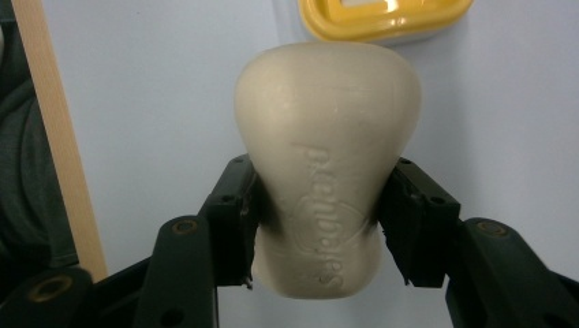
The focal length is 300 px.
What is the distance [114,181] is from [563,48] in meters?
0.31

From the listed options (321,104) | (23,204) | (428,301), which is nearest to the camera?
(321,104)

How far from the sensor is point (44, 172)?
0.779ft

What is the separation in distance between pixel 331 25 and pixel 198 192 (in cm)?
13.1

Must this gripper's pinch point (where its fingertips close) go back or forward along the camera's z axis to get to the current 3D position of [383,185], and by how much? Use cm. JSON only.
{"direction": "back", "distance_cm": 2.6}

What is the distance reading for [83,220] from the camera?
0.721 ft

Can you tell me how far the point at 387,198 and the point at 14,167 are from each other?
0.974 ft

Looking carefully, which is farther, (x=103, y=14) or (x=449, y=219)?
(x=103, y=14)

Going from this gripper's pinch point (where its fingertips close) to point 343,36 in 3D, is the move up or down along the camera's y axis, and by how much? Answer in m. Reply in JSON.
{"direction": "up", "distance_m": 0.073}

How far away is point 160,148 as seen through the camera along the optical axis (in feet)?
0.65

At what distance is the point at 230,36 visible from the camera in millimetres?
189

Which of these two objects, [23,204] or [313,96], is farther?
[23,204]

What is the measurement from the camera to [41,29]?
0.21 meters

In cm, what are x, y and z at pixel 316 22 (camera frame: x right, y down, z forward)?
(1.4, -7.4, 15.5)

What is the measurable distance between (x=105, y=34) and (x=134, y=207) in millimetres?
113

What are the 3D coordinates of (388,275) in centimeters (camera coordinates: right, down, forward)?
(7.0, 7.8, 20.7)

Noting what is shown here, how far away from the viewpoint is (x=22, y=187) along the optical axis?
24.4 centimetres

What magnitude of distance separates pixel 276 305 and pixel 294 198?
6.19 inches

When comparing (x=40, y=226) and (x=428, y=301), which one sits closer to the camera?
(x=428, y=301)

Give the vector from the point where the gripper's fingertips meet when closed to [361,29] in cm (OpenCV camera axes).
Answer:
(2.9, -7.7, 4.2)

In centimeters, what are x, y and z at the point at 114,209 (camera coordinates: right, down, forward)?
(-11.9, 3.1, 20.1)

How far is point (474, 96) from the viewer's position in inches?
7.64

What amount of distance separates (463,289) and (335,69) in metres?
0.06

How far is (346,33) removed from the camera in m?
0.15

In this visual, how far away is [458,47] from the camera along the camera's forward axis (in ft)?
0.62

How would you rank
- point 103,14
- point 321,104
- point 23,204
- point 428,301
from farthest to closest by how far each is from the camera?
point 23,204 → point 428,301 → point 103,14 → point 321,104

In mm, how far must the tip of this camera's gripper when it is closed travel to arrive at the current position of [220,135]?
103
